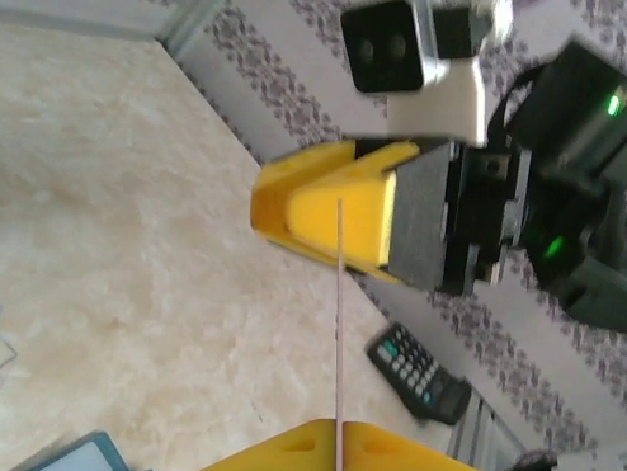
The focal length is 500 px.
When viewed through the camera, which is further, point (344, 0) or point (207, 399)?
point (344, 0)

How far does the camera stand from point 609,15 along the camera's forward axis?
60.7 centimetres

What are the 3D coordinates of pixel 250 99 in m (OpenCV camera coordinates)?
(-0.100, -0.217, 0.819)

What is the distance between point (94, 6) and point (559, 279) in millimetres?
669

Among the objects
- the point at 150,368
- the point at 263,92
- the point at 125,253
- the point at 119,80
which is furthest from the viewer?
the point at 263,92

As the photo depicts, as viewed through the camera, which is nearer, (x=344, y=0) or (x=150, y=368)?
(x=150, y=368)

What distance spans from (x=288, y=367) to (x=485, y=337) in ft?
1.240

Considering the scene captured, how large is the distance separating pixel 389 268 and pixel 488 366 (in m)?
0.668

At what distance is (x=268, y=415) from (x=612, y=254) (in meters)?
0.322

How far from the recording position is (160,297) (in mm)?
459

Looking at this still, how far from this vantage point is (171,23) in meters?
0.806

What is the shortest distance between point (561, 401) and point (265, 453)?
0.796 meters

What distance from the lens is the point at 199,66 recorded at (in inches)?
33.08

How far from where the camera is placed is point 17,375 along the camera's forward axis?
331 mm

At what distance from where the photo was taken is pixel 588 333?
2.281 ft

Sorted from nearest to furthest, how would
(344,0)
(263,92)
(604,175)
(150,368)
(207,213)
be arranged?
(604,175)
(150,368)
(207,213)
(344,0)
(263,92)

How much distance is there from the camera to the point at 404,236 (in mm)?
182

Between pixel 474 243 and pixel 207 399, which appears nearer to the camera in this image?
pixel 474 243

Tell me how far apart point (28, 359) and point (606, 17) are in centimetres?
70.9

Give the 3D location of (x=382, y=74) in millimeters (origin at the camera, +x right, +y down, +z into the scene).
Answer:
(32, -73, 230)

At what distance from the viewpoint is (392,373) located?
0.622 m

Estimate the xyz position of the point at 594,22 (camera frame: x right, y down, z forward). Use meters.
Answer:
(0.348, -0.264, 0.614)

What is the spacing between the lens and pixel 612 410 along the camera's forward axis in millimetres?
707
